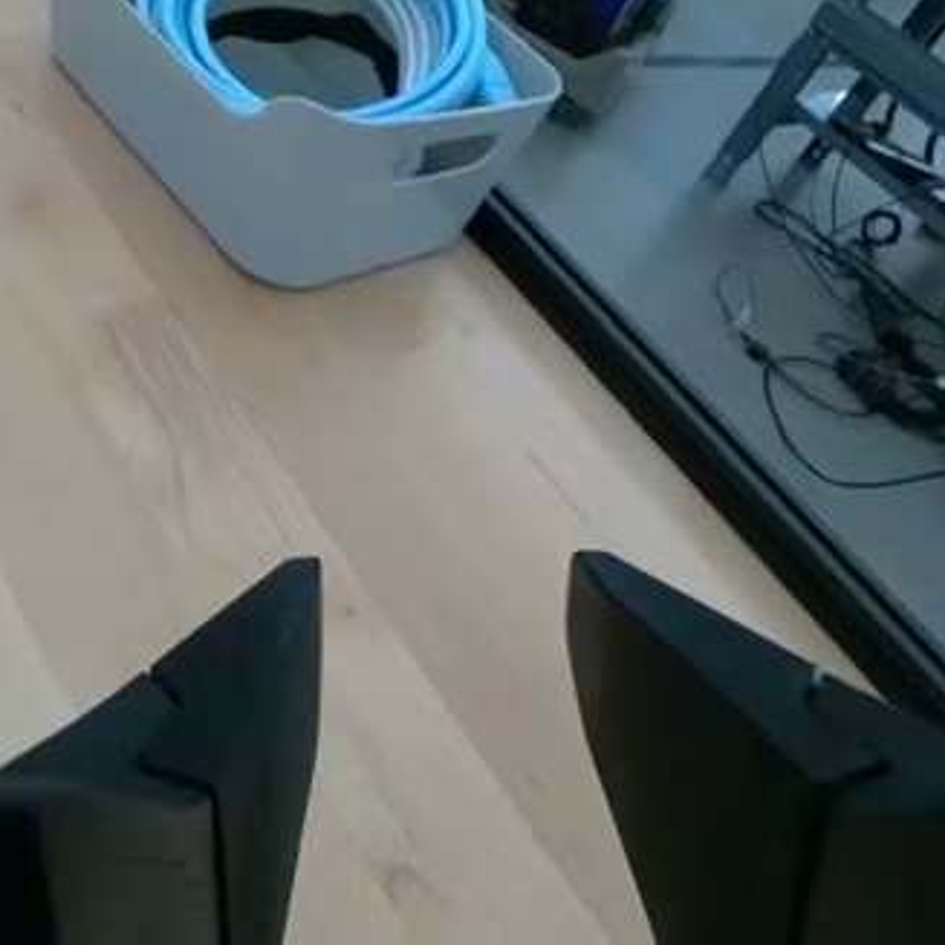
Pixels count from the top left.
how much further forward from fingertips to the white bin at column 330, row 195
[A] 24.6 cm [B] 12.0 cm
[A]

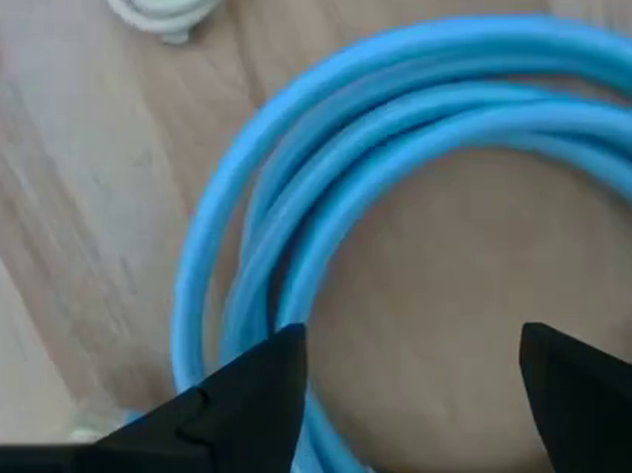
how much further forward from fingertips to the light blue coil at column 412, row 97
0.5 cm.

